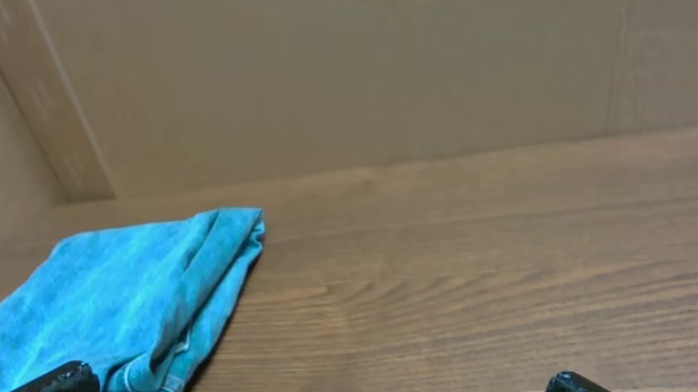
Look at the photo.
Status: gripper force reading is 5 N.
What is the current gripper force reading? 5 N
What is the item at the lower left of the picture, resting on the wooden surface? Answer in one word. Cloth
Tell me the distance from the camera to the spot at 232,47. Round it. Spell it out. Fifty-seven centimetres.
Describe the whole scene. A folded piece of bright blue fabric lies on a brown wood-grain surface at the left. Plain brown panels that look like cardboard stand behind the surface and at the left side. Dark tips, likely parts of the gripper, show at the bottom edge.
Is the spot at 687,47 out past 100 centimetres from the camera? No.
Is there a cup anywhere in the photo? No, there is no cup in the photo.
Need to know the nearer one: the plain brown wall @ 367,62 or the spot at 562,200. The spot at 562,200.
